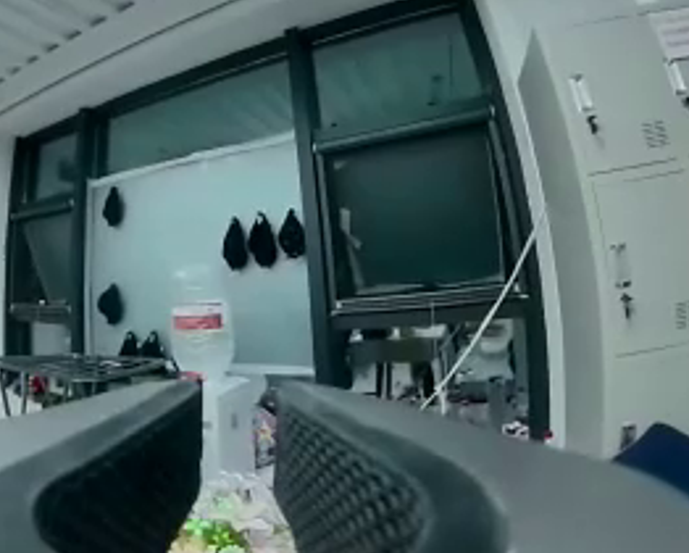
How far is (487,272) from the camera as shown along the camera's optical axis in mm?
2003

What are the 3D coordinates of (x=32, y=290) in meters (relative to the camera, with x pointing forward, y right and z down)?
(2.616, -2.470, 0.224)

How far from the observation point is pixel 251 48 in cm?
206.8

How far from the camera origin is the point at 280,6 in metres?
1.726

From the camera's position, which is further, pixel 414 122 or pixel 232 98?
pixel 232 98

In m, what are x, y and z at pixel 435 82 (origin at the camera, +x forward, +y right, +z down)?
(1.952, 0.511, -0.982)

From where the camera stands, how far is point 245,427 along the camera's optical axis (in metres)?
1.634

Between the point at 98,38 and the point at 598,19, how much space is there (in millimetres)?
2623

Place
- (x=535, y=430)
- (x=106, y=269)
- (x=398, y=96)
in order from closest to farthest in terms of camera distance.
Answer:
(x=535, y=430), (x=398, y=96), (x=106, y=269)

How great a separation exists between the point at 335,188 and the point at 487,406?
137.3 centimetres

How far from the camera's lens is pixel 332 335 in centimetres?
191.6

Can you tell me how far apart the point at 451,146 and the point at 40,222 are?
119.64 inches

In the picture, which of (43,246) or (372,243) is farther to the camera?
(43,246)

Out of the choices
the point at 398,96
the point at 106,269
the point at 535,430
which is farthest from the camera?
the point at 106,269

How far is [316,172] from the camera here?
189.8 centimetres

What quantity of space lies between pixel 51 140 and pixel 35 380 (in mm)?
2049

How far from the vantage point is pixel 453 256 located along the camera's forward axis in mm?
2018

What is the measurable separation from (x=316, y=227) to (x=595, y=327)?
122.0 cm

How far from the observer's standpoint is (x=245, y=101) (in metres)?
2.177

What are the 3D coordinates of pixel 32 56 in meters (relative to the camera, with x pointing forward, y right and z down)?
(2.004, -2.221, -1.546)

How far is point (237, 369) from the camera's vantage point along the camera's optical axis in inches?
84.06

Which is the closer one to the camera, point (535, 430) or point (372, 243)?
point (535, 430)

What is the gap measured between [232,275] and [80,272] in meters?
1.245
